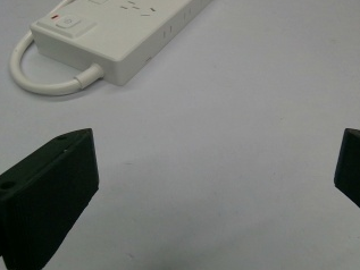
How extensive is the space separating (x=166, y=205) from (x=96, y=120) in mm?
80

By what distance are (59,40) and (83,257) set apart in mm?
160

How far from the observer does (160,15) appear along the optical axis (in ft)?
0.758

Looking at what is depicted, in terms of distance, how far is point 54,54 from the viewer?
21.2 cm

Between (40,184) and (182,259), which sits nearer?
(40,184)

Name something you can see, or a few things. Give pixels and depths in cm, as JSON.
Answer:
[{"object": "power strip", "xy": [113, 29], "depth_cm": 21.0}]

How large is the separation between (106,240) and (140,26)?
0.172 meters

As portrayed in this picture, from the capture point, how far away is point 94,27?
210mm

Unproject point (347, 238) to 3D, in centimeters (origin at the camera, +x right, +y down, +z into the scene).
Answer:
(9.9, 6.2, 13.7)

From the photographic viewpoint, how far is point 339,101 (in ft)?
0.691

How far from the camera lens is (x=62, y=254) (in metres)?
0.126

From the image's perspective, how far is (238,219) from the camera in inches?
5.55

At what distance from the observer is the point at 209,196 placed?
14.9 centimetres

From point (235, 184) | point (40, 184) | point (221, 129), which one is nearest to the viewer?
point (40, 184)

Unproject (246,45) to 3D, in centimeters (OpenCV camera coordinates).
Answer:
(7.0, -9.5, 25.5)

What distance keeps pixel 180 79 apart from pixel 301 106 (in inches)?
4.21

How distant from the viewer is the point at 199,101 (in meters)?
0.198

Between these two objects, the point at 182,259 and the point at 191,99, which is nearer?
the point at 182,259
